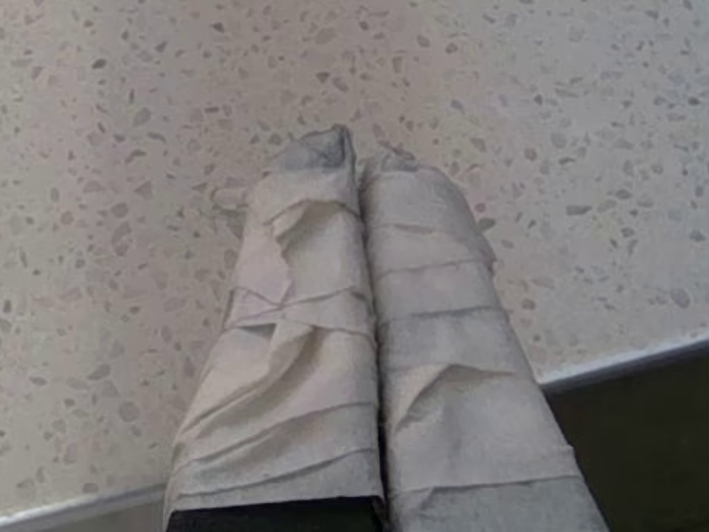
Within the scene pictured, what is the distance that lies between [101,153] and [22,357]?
0.056 metres

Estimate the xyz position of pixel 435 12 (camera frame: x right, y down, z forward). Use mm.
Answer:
(21, -69, 274)

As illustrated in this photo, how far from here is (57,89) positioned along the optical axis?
255mm

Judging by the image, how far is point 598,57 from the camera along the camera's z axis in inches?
10.90

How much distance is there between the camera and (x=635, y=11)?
0.925 feet

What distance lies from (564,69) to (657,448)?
0.929m

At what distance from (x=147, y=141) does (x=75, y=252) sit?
3.4 centimetres

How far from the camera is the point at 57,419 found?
23.4 cm

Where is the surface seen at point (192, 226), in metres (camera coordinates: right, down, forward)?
(-0.041, -0.010, 0.250)

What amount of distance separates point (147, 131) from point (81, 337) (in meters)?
0.056

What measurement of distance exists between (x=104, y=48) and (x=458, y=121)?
0.314ft

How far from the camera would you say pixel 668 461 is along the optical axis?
1126 millimetres

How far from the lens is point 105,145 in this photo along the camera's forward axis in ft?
0.829

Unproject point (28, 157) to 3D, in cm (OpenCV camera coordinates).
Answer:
(-8.4, -2.8, 24.9)

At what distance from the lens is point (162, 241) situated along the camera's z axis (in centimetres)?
24.8

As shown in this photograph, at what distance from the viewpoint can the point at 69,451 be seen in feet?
0.762

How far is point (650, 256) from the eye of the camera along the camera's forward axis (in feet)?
0.867
